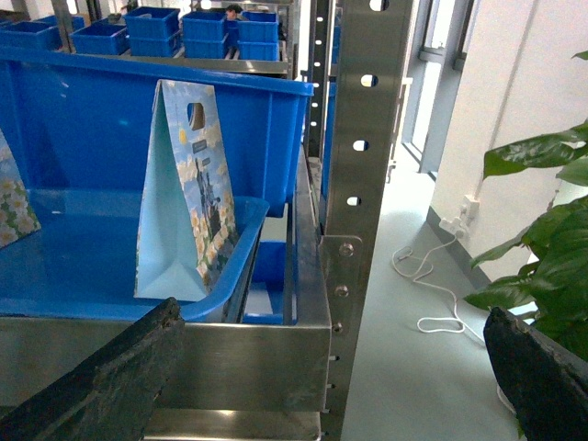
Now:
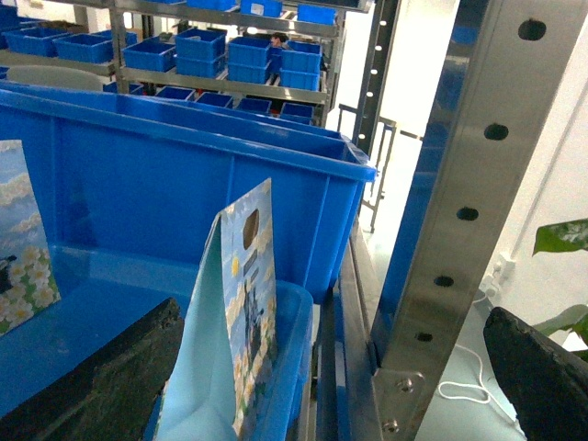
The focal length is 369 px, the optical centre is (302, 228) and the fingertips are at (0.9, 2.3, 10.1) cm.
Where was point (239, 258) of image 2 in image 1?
[186, 132]
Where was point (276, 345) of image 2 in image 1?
[237, 235]
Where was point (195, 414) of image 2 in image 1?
[167, 272]
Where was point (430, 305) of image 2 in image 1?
[354, 169]
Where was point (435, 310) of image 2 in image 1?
[359, 173]
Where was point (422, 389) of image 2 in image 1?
[361, 251]
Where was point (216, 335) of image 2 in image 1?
[175, 200]
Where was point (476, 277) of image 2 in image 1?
[387, 138]
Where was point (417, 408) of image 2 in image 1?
[360, 270]
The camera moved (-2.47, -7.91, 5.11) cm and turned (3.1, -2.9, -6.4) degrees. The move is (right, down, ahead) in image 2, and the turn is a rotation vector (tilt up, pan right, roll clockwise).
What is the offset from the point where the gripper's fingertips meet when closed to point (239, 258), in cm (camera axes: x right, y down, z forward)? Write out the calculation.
Match in image 1: (186, 132)
Lens distortion: small
With the camera's turn undone = (186, 132) rotated by (-3.1, 2.9, 6.4) degrees = (218, 143)
Parallax in y = 143 − 258 = -115 px
Pixels from centre = 143 − 228 = -85 px
Depth = (focal length × move down − pixels from centre × move ahead) / parallax = (369 × (-7.91) − (-85) × 5.11) / (-115) = (-2918.79 − (-434.35)) / (-115) = -2484.44 / (-115) = 21.6 cm
Right of the camera = (x − centre x) × depth / focal length = (239 − 302) × 21.6 / 369 = -3.7 cm
Down from the camera = (y − centre y) × depth / focal length = (258 − 228) × 21.6 / 369 = 1.8 cm
Offset = (right, down, depth) − fingertips = (-3.7, 1.8, 21.6) − (0.9, 2.3, 10.1) = (-4.6, -0.5, 11.5) cm
Would the fingertips close on that exact spot? no
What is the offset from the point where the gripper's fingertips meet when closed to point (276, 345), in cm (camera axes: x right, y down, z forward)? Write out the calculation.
Match in image 1: (237, 235)
Lens distortion: small
With the camera's turn undone = (237, 235) rotated by (-3.1, 2.9, 6.4) degrees = (254, 249)
Parallax in y = 249 − 345 = -96 px
Pixels from centre = 249 − 228 = 21 px
Depth = (focal length × move down − pixels from centre × move ahead) / parallax = (369 × (-7.91) − 21 × 5.11) / (-96) = (-2918.79 − 107.31) / (-96) = -3026.1 / (-96) = 31.5 cm
Right of the camera = (x − centre x) × depth / focal length = (276 − 302) × 31.5 / 369 = -2.2 cm
Down from the camera = (y − centre y) × depth / focal length = (345 − 228) × 31.5 / 369 = 10.0 cm
Offset = (right, down, depth) − fingertips = (-2.2, 10.0, 31.5) − (0.9, 2.3, 10.1) = (-3.1, 7.7, 21.4) cm
Would the fingertips close on that exact spot? no
